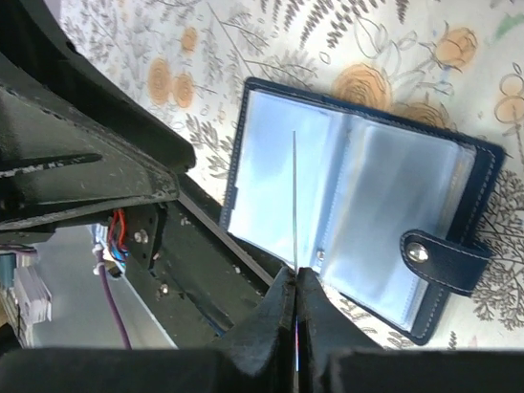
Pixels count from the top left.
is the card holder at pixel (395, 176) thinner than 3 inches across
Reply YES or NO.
NO
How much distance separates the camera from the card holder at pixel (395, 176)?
Approximately 20.2 centimeters.
